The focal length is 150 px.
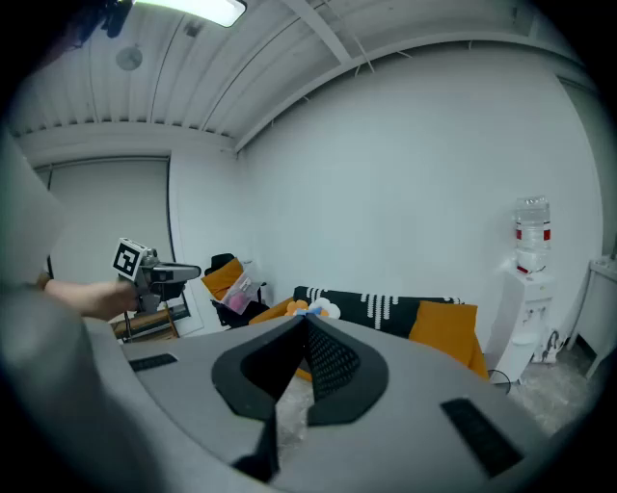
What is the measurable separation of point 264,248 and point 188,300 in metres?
1.248

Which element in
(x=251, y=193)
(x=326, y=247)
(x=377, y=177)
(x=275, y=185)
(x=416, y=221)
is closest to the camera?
(x=416, y=221)

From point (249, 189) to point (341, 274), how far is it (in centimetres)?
191.3

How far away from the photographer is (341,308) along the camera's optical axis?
1293 mm

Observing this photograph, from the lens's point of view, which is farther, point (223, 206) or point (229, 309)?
point (223, 206)

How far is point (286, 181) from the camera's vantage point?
166.0 cm

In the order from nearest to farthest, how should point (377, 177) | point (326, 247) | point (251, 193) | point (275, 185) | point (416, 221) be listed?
point (416, 221)
point (377, 177)
point (326, 247)
point (275, 185)
point (251, 193)

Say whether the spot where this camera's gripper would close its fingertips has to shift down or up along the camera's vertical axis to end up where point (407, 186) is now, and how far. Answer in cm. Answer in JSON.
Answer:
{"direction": "up", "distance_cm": 48.9}

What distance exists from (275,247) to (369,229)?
124.2 cm

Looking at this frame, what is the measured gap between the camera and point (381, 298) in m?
1.118

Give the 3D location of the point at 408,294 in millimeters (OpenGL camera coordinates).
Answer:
(812, -409, -1009)

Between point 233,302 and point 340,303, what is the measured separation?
1130 mm

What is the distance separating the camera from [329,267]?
4.750 ft

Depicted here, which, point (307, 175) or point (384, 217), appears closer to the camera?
point (384, 217)

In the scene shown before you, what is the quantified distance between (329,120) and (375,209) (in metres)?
1.035

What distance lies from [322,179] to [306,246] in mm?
732

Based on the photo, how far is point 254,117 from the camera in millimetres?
1657

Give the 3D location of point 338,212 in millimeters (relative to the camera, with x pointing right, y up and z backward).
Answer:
(285, 294, -1314)

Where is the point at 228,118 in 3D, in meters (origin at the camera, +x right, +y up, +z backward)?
(-1.150, 1.820, -1.563)

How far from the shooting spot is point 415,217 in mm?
931

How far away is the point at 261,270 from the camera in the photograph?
218.6cm

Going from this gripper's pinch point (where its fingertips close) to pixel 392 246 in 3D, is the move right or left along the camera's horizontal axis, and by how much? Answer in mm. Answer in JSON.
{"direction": "right", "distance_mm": 680}

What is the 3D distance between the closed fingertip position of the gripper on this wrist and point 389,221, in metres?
1.170

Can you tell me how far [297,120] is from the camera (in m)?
1.441

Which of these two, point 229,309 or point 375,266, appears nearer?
point 375,266

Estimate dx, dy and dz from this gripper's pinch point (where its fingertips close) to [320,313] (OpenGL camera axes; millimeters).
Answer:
(128, -627, -1227)

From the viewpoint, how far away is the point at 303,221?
158.5cm
